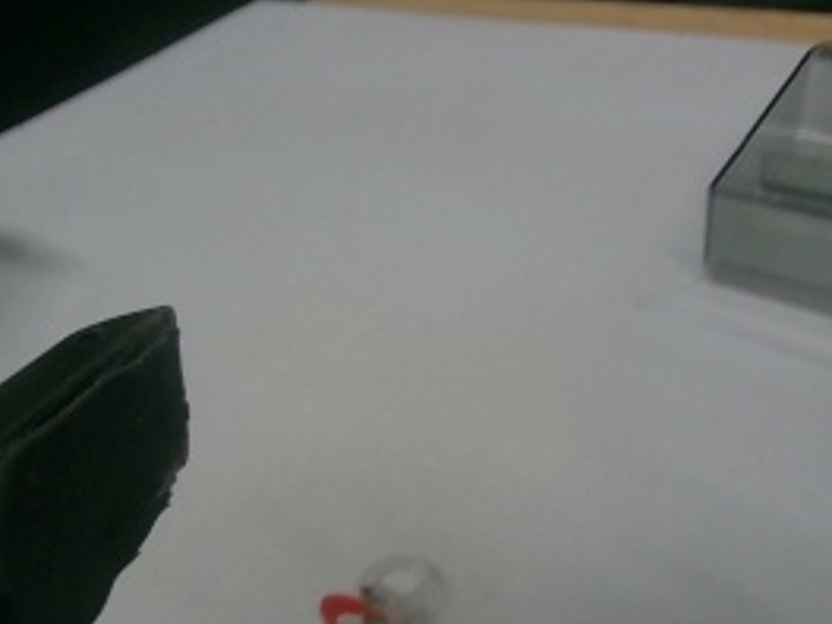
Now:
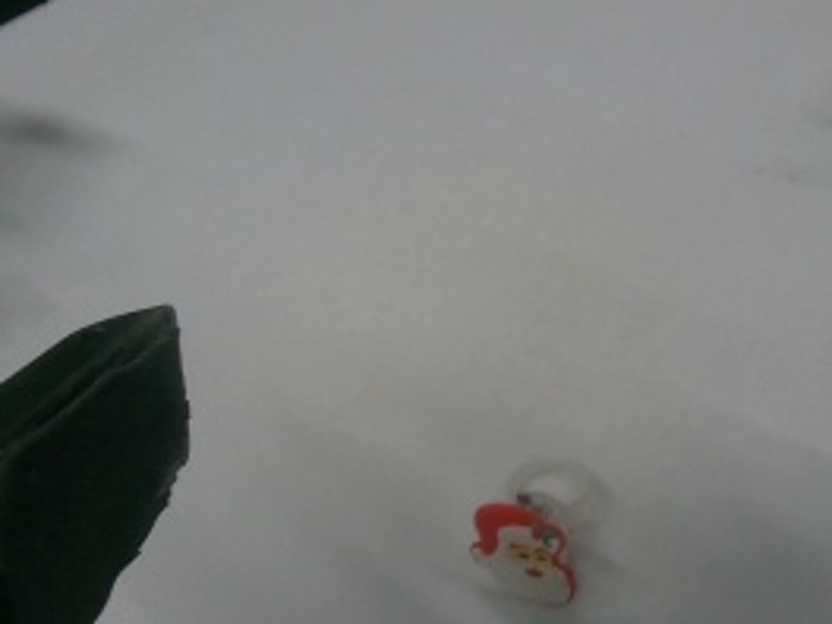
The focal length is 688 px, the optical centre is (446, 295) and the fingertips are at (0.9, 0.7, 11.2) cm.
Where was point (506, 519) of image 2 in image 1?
[344, 608]
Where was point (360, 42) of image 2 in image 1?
[288, 171]
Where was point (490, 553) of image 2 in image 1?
out of view
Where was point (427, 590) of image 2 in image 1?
out of view
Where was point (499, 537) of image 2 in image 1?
[338, 623]
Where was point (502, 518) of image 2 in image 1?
[340, 607]
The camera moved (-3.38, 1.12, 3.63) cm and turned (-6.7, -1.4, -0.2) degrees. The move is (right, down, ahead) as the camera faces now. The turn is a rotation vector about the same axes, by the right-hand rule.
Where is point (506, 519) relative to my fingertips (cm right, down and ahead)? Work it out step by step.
Match in image 1: (344, 608)
Lens distortion: small
With the camera's turn undone = (344, 608) rotated by (6.7, 1.4, 0.2) degrees = (364, 514)
Shift in x = 364 − 506 = -142 px
Pixels from centre = 364 − 446 = -82 px
Depth = (focal length × move right − pixels from centre × move ahead) ÷ shift = (688 × (-3.38) − (-82) × 3.63) ÷ (-142) = (-2325.44 − (-297.66)) ÷ (-142) = -2027.78 ÷ (-142) = 14.3 cm
Right of the camera = (x − centre x) × depth ÷ focal length = (506 − 446) × 14.3 ÷ 688 = 1.2 cm
Down from the camera = (y − centre y) × depth ÷ focal length = (519 − 295) × 14.3 ÷ 688 = 4.7 cm
From the fingertips = (right, down, depth) − fingertips = (1.2, 4.7, 14.3) − (0.9, 0.7, 11.2) = (0.3, 4.0, 3.1) cm
Between the fingers? no
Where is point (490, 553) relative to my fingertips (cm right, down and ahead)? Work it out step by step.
Match in image 1: out of view, so can't triangulate
Depth by eye ≈ 14.6 cm
Right of the camera = (x − centre x) × depth ÷ focal length = (490 − 446) × 14.6 ÷ 688 = 0.9 cm
Down from the camera = (y − centre y) × depth ÷ focal length = (553 − 295) × 14.6 ÷ 688 = 5.5 cm
From the fingertips = (right, down, depth) − fingertips = (0.9, 5.5, 14.6) − (0.9, 0.7, 11.2) = (0.0, 4.8, 3.4) cm
Between the fingers? no
